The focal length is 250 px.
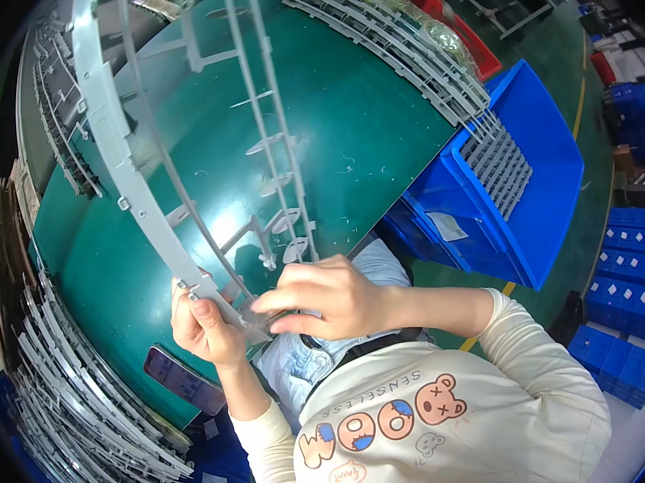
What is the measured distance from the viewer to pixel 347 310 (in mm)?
187

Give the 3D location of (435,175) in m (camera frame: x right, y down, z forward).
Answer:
(0.235, -0.141, 0.464)

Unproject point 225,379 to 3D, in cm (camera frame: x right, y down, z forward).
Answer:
(-11.1, 15.4, 23.1)

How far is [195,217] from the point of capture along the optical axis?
0.154 meters

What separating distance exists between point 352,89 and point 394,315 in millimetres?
339

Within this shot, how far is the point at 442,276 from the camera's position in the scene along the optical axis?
137.1 cm

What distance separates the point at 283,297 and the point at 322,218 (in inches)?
7.57

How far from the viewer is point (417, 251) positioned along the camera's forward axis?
0.932m

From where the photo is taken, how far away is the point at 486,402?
0.139m

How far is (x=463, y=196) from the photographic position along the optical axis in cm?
42.9

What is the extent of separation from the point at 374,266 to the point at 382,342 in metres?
0.150

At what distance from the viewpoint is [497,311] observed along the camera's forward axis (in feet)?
0.841

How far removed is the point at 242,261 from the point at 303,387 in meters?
0.202

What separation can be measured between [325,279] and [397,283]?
26.9 cm

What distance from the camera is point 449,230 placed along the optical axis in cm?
60.8

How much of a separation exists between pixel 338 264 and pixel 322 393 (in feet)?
0.632

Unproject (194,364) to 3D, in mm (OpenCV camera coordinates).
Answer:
(-222, 208, 345)

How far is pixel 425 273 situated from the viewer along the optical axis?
1.334 m
